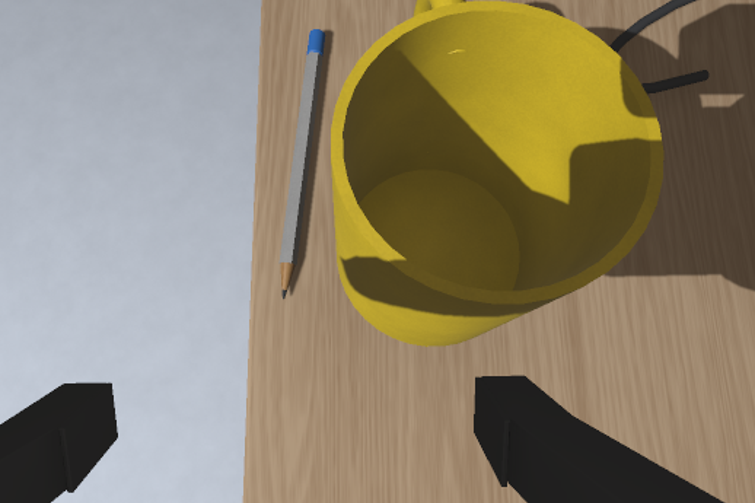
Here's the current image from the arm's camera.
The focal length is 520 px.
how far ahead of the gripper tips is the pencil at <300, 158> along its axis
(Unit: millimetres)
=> 134 millimetres
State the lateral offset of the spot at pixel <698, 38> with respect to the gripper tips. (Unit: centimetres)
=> right by 17.8 centimetres
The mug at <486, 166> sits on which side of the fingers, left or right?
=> right
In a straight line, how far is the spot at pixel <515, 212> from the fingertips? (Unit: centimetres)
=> 14.7 centimetres
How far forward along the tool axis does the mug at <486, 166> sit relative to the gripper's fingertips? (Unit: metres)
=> 0.117 metres
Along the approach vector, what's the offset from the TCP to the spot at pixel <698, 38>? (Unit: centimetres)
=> 16.5 centimetres
